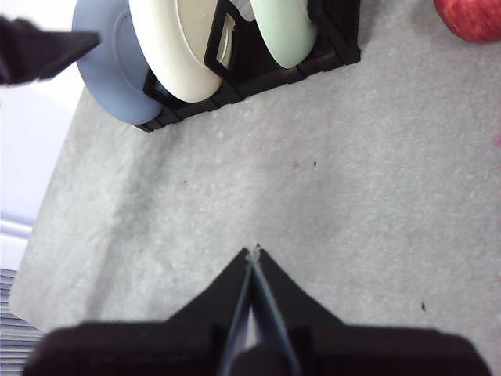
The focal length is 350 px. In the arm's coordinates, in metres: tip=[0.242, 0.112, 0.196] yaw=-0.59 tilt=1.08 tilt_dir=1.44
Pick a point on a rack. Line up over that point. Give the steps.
Rack: pixel (259, 67)
Spot straight below the gripper: (417, 326)
Offset right in the picture ~ -0.115 m
Offset up in the picture ~ 0.318 m
Picture right, in the arm's axes = (cos(yaw), sin(yaw)) = (cos(-0.59), sin(-0.59)) = (0.831, -0.556)
Picture up, in the arm's axes = (-sin(yaw), cos(yaw)) = (0.556, 0.831)
Move = offset right * picture right + offset up * picture up = -0.115 * (0.831, -0.556) + 0.318 * (0.556, 0.831) = (0.081, 0.328) m
Target = tip + move = (0.242, 0.112) + (0.081, 0.328) = (0.323, 0.440) m
Distance to move = sqrt(0.081**2 + 0.328**2) = 0.338 m
Lined up before moving (within 0.02 m)? 0.338 >= 0.02, so no
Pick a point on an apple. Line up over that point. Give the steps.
Apple: pixel (473, 19)
Spot straight below the gripper: (417, 326)
Offset right in the picture ~ 0.103 m
Offset up in the picture ~ 0.193 m
Picture right, in the arm's axes = (cos(yaw), sin(yaw)) = (cos(-0.59), sin(-0.59)) = (0.831, -0.556)
Picture up, in the arm's axes = (-sin(yaw), cos(yaw)) = (0.556, 0.831)
Move = offset right * picture right + offset up * picture up = 0.103 * (0.831, -0.556) + 0.193 * (0.556, 0.831) = (0.193, 0.103) m
Target = tip + move = (0.242, 0.112) + (0.193, 0.103) = (0.435, 0.215) m
Distance to move = sqrt(0.193**2 + 0.103**2) = 0.219 m
Lined up before moving (within 0.02 m)? 0.219 >= 0.02, so no
